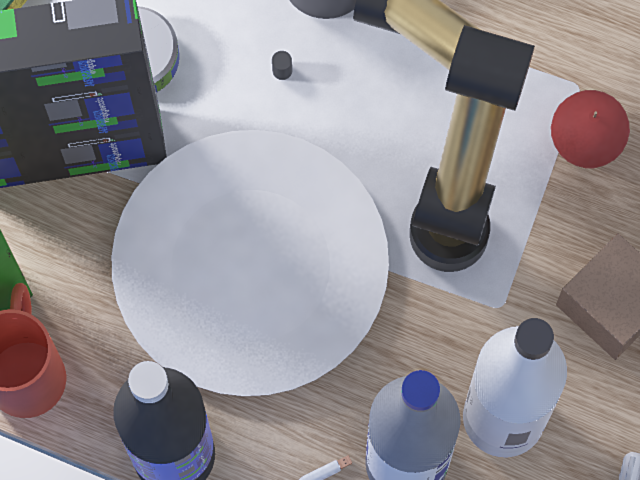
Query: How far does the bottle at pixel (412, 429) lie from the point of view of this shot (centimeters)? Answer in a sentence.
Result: It's roughly 172 centimetres from the lens.
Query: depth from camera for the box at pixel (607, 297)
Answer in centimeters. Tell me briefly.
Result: 193 centimetres or so.
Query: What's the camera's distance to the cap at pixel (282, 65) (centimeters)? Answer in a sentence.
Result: It's 203 centimetres away.
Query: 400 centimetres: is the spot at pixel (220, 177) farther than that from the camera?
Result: nope
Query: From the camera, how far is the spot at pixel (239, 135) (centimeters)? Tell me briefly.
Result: 201 centimetres, roughly.
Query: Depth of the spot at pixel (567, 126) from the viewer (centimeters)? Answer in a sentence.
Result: It's 197 centimetres away.
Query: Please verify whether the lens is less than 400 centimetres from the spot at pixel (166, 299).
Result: yep
